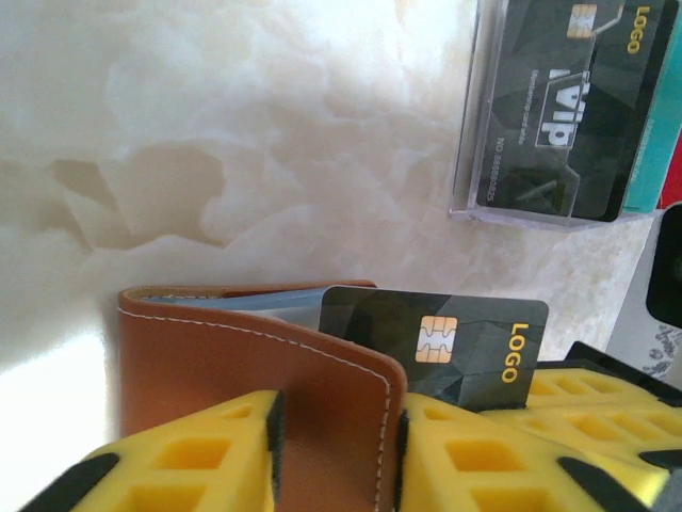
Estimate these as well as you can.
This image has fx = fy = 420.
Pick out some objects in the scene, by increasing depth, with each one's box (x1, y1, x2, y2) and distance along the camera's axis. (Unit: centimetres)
1. black card: [320, 286, 548, 411], 9.5 cm
2. black card: [477, 0, 679, 221], 16.5 cm

